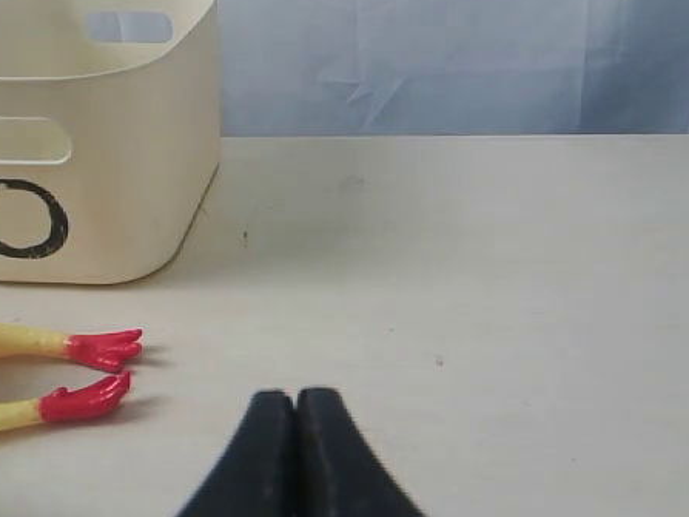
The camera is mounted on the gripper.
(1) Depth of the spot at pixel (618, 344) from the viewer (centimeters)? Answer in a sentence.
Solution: The spot at pixel (618, 344) lies at roughly 43.9 centimeters from the camera.
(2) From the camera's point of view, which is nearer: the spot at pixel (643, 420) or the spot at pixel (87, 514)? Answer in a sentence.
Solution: Of the spot at pixel (643, 420) and the spot at pixel (87, 514), nearest the camera position is the spot at pixel (87, 514).
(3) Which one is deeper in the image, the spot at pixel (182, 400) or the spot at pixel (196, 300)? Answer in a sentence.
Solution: Between the spot at pixel (196, 300) and the spot at pixel (182, 400), the greater distance from the camera belongs to the spot at pixel (196, 300).
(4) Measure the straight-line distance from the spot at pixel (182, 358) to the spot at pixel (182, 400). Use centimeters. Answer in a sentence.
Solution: Taking depth into account, the spot at pixel (182, 358) and the spot at pixel (182, 400) are 3.5 centimeters apart.
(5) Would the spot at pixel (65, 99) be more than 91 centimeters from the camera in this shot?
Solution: no
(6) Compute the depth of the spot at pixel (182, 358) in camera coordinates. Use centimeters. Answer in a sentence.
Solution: Relative to the camera, the spot at pixel (182, 358) sits at a depth of 42.5 centimeters.
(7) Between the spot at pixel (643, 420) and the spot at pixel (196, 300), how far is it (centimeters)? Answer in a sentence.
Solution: The real-world distance between the spot at pixel (196, 300) and the spot at pixel (643, 420) is approximately 26.0 centimeters.
